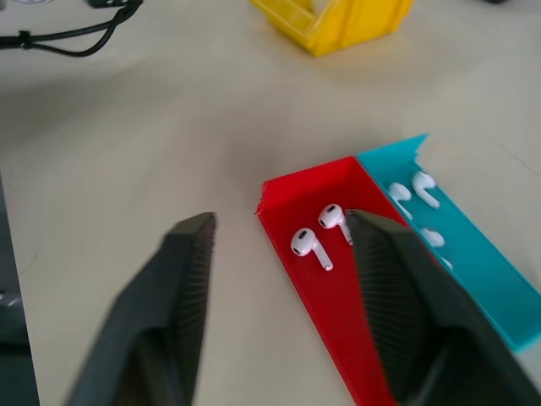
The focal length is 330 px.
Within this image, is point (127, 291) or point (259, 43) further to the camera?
point (259, 43)

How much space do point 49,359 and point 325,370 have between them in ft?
0.494

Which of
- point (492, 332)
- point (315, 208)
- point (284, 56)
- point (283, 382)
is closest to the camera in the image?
point (492, 332)

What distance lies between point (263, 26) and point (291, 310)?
1.186ft

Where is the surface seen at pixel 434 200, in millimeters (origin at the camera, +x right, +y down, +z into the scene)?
(126, -2, 249)

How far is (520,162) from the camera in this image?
295 mm

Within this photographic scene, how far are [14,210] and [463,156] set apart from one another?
36.4 centimetres

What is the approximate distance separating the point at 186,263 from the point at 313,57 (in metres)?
0.367

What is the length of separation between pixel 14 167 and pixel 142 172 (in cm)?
10.0

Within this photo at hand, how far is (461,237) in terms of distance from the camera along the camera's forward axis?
23.9cm

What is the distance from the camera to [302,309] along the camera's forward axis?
20.4 cm

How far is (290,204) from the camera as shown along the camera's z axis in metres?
0.245

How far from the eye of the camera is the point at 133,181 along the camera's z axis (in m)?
0.256

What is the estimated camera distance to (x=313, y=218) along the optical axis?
0.790 feet

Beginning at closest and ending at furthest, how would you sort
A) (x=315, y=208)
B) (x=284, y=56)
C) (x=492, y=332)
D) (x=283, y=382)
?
(x=492, y=332), (x=283, y=382), (x=315, y=208), (x=284, y=56)

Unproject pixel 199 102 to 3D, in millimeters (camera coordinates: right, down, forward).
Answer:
(-62, -95, 318)

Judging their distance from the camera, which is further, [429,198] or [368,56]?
[368,56]

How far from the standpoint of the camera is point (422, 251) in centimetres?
7.0

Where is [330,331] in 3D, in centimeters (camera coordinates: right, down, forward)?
(3.8, 7.5, 19.5)

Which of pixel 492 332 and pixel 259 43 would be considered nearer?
pixel 492 332

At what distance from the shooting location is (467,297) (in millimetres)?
63

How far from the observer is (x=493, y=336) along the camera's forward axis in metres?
0.061

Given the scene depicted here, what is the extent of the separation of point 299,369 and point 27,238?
19.6cm
